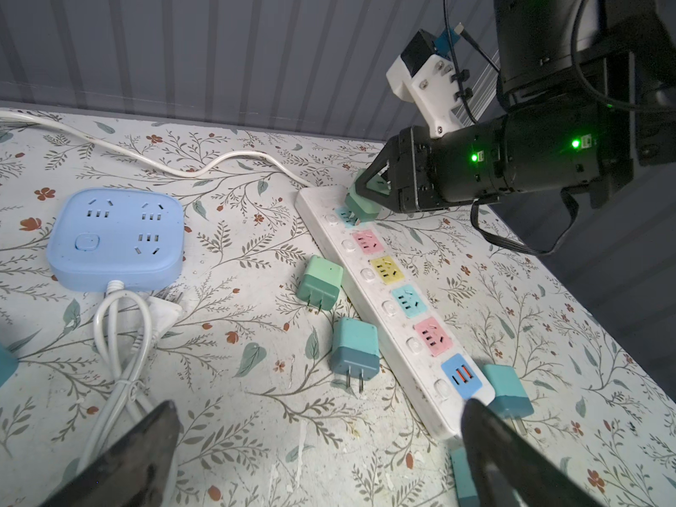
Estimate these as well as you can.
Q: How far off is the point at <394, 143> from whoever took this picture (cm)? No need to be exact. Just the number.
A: 26
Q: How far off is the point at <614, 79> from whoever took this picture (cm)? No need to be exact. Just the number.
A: 18
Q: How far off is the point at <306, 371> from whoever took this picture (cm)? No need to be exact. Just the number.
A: 26
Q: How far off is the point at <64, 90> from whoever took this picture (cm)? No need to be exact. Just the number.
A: 36
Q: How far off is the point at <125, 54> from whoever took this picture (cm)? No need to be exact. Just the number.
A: 37
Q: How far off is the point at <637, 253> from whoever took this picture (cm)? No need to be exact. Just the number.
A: 52
